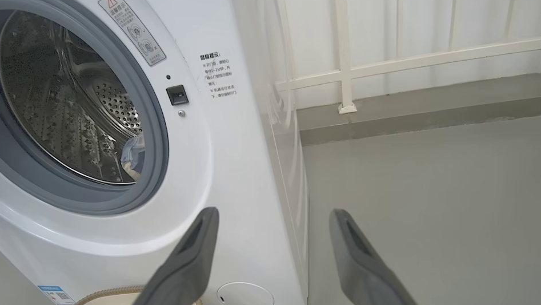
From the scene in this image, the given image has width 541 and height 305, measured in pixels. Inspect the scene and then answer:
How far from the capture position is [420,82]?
1146mm

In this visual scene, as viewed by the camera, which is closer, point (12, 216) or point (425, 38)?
point (12, 216)

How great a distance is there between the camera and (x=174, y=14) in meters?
0.274

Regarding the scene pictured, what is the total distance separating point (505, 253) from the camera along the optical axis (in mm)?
545

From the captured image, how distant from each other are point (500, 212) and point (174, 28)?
0.774m

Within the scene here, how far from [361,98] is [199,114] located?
3.275 feet

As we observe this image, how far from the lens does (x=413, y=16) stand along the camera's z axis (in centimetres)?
97.7

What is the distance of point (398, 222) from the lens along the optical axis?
676mm

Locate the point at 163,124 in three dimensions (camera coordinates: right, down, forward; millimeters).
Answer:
(-137, -35, 359)

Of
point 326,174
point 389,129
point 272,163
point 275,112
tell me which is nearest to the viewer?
point 272,163

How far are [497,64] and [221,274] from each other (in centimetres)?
126.9

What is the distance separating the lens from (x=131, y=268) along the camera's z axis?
18.99 inches

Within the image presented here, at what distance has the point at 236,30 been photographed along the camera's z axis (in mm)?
276

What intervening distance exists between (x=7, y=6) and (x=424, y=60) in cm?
113.7

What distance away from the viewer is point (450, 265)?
549 mm

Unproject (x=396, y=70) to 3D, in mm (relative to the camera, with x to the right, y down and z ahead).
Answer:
(468, -301, 1055)

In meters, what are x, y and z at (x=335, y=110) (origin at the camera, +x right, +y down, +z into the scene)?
(0.267, -0.170, 1.160)

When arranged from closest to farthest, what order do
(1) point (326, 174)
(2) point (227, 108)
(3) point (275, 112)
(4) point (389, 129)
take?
(2) point (227, 108) → (3) point (275, 112) → (1) point (326, 174) → (4) point (389, 129)

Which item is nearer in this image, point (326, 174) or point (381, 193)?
point (381, 193)

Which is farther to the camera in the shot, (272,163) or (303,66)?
(303,66)

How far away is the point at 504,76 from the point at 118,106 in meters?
1.368

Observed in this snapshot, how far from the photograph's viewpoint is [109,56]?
314 millimetres

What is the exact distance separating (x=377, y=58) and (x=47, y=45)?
3.251 ft
